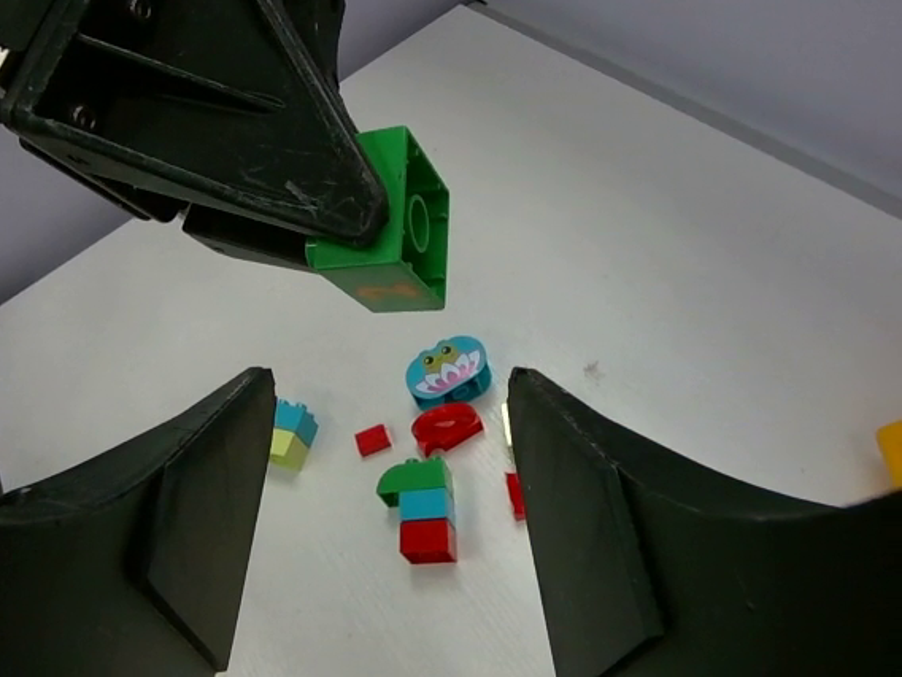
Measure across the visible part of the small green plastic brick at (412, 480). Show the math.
Real span ≈ 5.1 cm
Edges: (376, 489), (450, 472)
Span in pixels = √((450 − 376)² + (489 − 472)²) = 76 px
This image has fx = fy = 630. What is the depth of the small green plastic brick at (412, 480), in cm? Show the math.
Distance from the camera = focal length × real span / span in pixels = 630 × 5.1 / 76 = 42.3 cm
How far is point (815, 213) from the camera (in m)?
0.49
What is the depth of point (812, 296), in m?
0.45
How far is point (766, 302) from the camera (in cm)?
45.6
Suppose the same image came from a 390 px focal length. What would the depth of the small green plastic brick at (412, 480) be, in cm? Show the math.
Distance from the camera = focal length × real span / span in pixels = 390 × 5.1 / 76 = 26.2 cm
